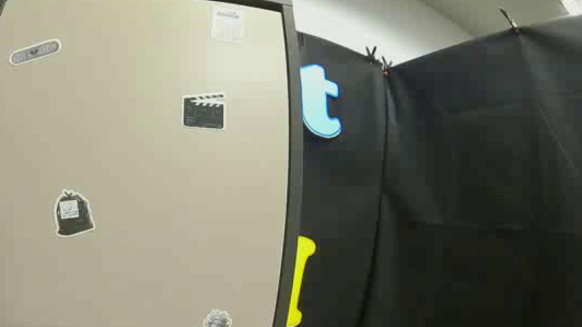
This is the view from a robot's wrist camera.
Q: What's the length of the vector from point 173,156 to point 313,229? Answer in inches. Number only.
A: 29.6
Q: What's the length of the vector from the shoe cabinet door @ 127,256 to point 126,139? Answer in inches. Number only.
A: 5.4
Q: What's the length of the vector from point 247,206 to point 143,223? Answer in inches. Number only.
A: 4.3
Q: What's the length of the vector from point 24,53 to point 244,36? Answer in inches. Number only.
A: 10.0
Q: Where along the depth axis is point 247,206, counting from the camera? Answer in inches. Number only.
A: 14.6
Q: Say the depth of the shoe cabinet door @ 127,256. Answer in inches. Number only.
A: 12.3
